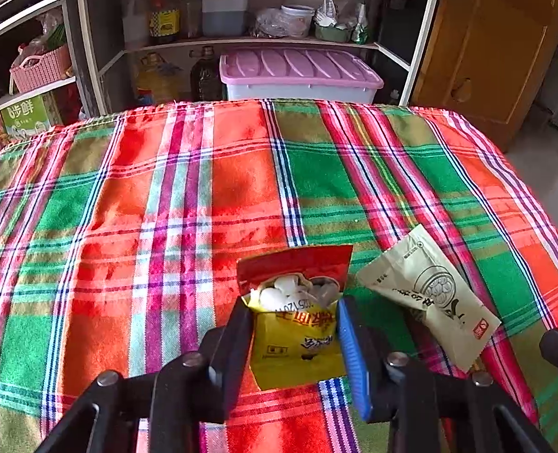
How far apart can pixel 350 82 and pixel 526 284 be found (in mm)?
835

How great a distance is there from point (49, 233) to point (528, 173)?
6.286 feet

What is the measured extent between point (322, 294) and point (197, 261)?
68mm

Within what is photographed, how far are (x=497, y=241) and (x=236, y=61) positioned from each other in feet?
3.103

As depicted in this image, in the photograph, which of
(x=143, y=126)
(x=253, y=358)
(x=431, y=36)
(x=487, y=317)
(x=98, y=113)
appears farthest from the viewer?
(x=431, y=36)

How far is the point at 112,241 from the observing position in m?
0.149

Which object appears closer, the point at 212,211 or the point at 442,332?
the point at 442,332

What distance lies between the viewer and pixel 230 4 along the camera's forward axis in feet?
2.528

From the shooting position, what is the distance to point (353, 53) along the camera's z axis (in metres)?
1.019

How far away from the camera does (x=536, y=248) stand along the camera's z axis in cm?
16.4

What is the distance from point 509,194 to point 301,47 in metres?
1.035

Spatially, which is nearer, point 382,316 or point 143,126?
point 382,316

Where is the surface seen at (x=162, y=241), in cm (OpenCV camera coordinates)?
(-6.5, 0.8, 15.2)

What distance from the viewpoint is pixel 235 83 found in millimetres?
769

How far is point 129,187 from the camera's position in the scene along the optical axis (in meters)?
0.177

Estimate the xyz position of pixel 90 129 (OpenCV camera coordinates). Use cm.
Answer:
(-17.6, -8.9, 21.8)

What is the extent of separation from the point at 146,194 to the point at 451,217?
0.683 ft

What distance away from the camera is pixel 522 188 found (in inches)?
8.33

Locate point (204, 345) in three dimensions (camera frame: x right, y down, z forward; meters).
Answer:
(-0.024, 0.038, 0.086)

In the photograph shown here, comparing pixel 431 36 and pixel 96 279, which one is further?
pixel 431 36

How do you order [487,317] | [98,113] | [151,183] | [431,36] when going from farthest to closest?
[431,36] → [98,113] → [151,183] → [487,317]

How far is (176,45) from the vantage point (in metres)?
0.840

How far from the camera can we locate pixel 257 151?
7.83 inches
